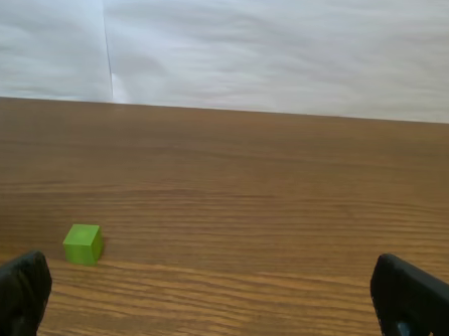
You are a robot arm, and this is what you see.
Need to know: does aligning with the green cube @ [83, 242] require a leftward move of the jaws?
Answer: Yes
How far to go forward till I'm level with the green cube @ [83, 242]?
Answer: 159mm.
